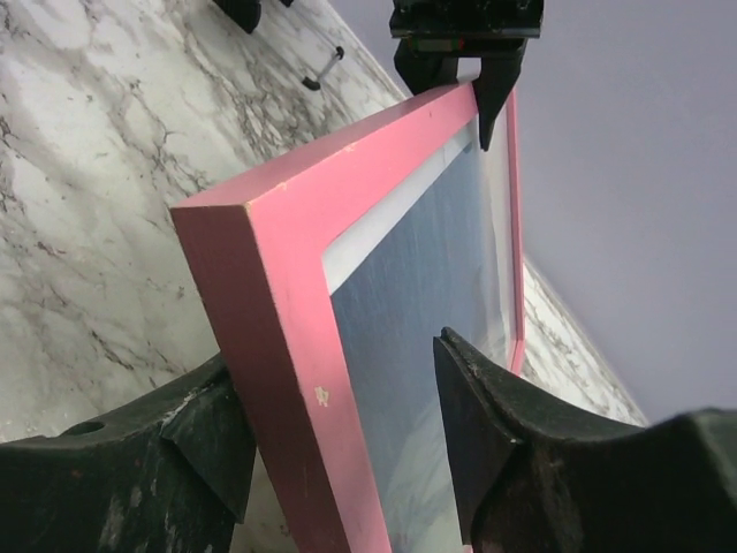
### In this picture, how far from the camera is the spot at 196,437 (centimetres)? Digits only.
8.3

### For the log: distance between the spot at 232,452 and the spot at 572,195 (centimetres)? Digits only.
75.0

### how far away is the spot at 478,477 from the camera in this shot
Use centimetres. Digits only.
8.5

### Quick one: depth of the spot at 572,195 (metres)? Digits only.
0.736

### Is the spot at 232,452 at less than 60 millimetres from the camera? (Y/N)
N.

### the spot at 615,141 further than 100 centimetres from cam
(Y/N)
N.

